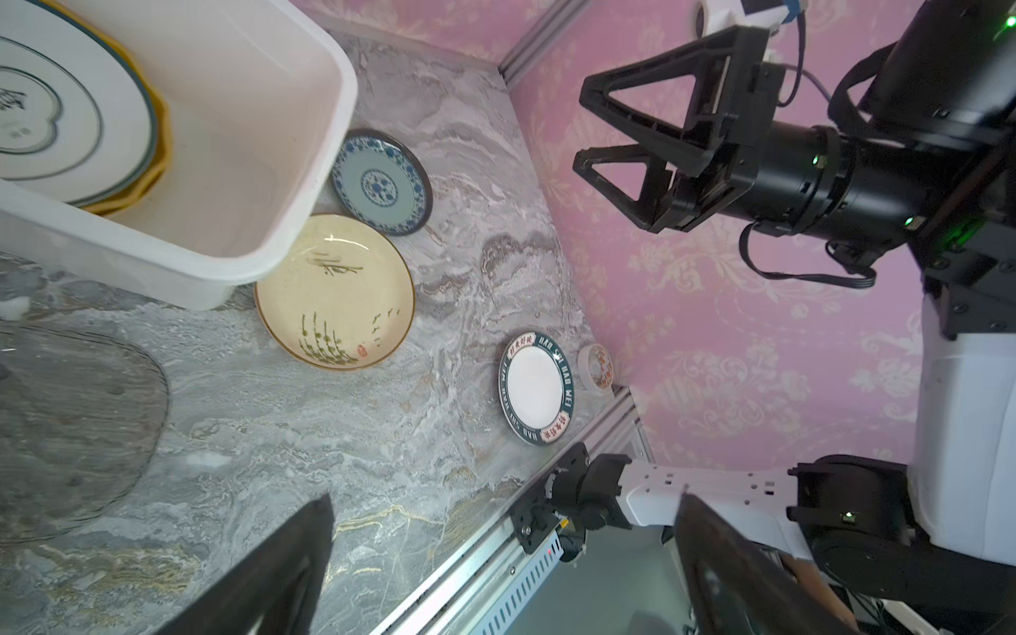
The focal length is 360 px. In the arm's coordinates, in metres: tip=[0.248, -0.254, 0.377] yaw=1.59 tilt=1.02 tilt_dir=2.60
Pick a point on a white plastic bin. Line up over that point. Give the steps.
White plastic bin: pixel (252, 75)
Where the gripper would land: (257, 467)
Offset right in the picture ≈ -0.082 m
Offset up in the picture ≈ 0.327 m
Picture right, in the arm's axes = (cos(yaw), sin(yaw)) = (cos(1.59), sin(1.59)) = (-0.019, 1.000)
Picture up, in the arm's axes = (-sin(yaw), cos(yaw)) = (-1.000, -0.019)
Move = offset right × picture right + offset up × picture up = -0.082 × (-0.019, 1.000) + 0.327 × (-1.000, -0.019) = (-0.325, -0.088) m
Target = tip + move = (0.248, -0.254) + (-0.325, -0.088) = (-0.077, -0.342) m
Length of the move = √((-0.325)² + (-0.088)²) = 0.337 m
Already lined up (within 0.02 m)? 0.337 ≥ 0.02, so no
